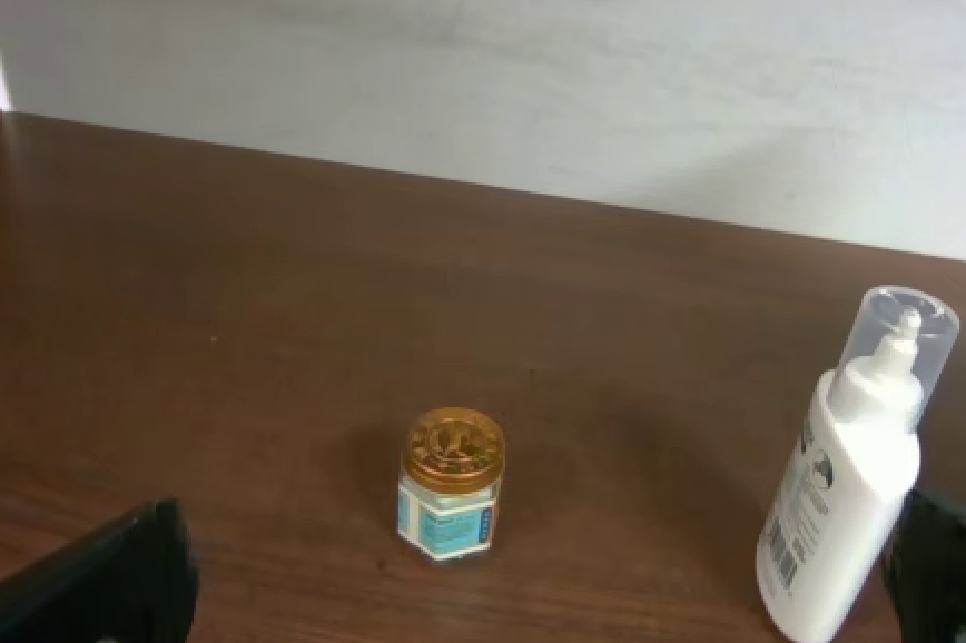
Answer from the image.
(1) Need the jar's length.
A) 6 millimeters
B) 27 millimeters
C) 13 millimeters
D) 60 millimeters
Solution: D
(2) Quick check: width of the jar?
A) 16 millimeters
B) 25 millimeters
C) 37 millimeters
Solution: C
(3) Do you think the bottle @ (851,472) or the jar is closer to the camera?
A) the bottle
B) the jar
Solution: A
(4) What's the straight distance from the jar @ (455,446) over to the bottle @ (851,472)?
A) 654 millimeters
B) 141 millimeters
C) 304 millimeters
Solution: B
